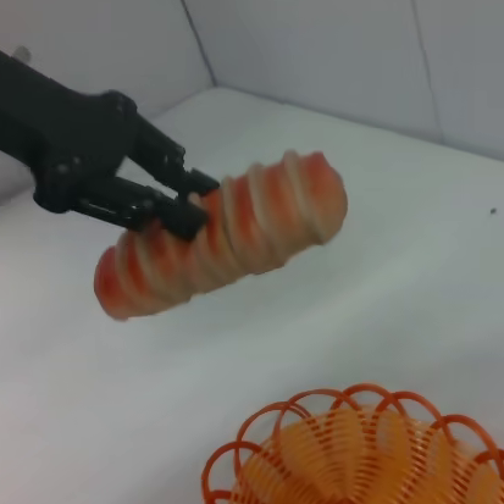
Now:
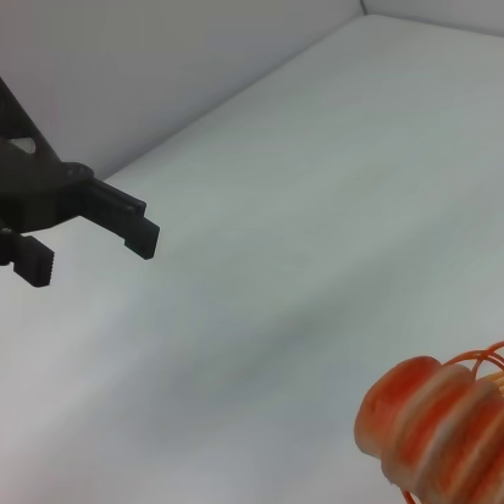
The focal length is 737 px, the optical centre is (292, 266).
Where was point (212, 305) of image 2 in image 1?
[52, 364]
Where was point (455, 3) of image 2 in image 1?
[295, 83]
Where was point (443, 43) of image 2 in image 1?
[285, 118]
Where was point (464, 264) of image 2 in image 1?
[292, 321]
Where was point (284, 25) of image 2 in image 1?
[138, 91]
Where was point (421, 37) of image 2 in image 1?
[266, 111]
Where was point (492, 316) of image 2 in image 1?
[313, 369]
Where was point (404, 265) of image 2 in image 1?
[239, 323]
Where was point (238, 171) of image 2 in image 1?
[87, 231]
